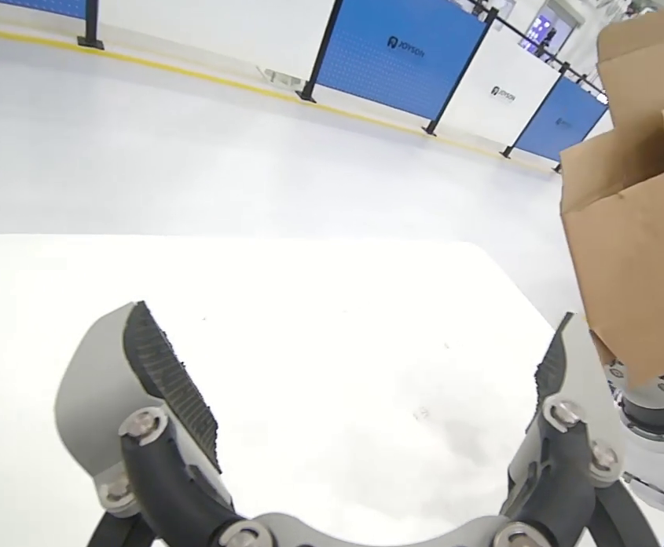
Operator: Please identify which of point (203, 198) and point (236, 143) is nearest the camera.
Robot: Point (203, 198).
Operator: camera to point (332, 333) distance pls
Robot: 0.46 m.
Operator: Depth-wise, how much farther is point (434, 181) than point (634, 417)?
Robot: 2.66 m.
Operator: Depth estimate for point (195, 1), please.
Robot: 2.41 m.
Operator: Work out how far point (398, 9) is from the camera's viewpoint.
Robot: 2.93 m.
